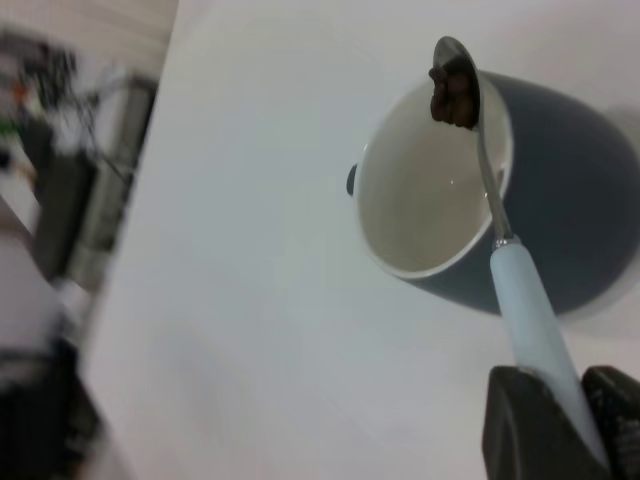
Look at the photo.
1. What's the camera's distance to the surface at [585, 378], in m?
roughly 0.123m
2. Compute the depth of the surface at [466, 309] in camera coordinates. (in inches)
roughly 12.4in
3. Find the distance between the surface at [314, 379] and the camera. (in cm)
roughly 40.5cm
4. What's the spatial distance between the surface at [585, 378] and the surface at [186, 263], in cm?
roughly 52.4cm
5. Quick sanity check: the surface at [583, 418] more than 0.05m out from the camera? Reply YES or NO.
YES
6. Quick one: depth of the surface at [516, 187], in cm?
roughly 20.1cm
